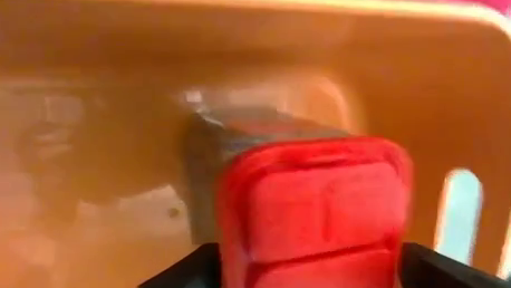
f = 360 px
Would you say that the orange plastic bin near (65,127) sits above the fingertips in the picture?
yes

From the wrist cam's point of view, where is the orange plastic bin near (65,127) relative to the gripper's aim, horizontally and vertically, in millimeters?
91 left, 33 up

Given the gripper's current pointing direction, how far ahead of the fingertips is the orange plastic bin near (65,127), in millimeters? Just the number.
38

